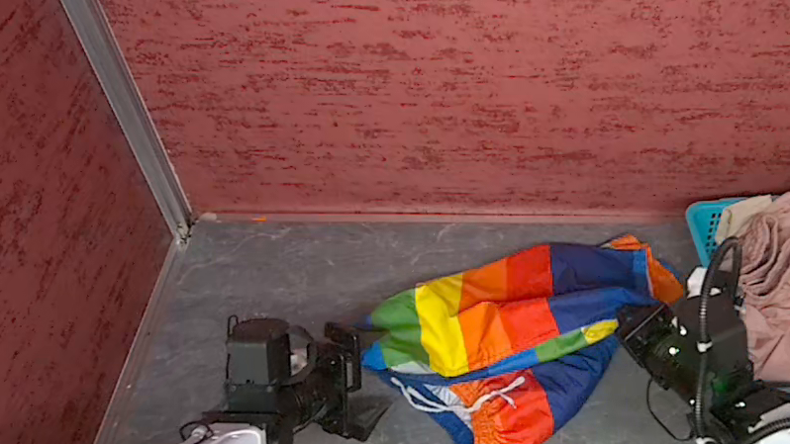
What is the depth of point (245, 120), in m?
1.130
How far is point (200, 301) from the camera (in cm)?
113.6
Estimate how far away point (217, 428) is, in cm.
65.2
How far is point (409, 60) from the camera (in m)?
1.033
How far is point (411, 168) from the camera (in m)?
1.197
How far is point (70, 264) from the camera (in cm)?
95.8
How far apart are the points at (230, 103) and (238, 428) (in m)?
0.645
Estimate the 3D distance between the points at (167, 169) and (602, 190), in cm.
73.1
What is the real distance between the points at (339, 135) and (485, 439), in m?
0.542
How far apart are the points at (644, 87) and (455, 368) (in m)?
0.508
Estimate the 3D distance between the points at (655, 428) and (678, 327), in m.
0.146
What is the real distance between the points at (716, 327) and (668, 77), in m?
0.514
